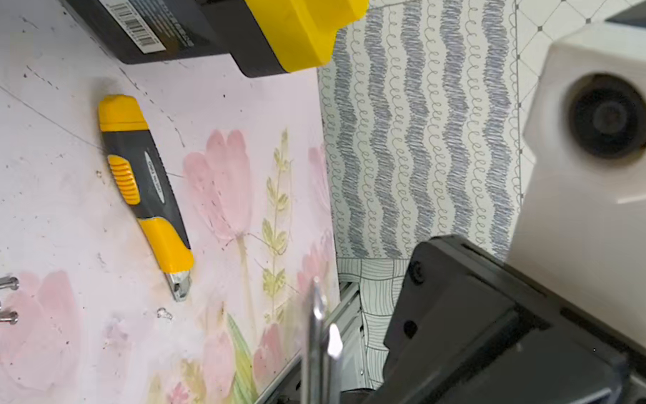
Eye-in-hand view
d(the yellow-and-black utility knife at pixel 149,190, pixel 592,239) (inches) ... 11.3
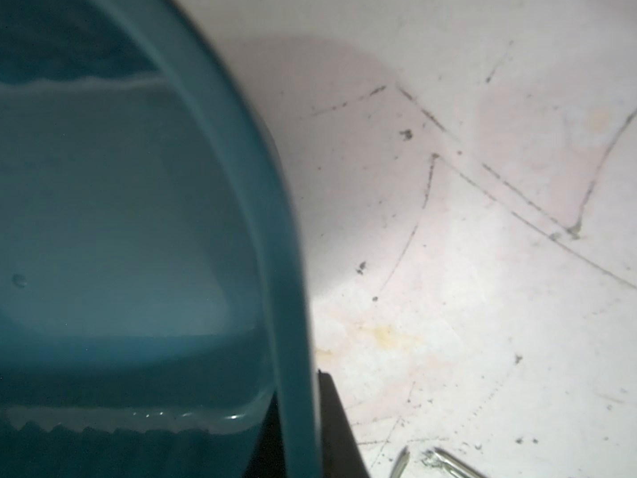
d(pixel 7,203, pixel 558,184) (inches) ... 7.4
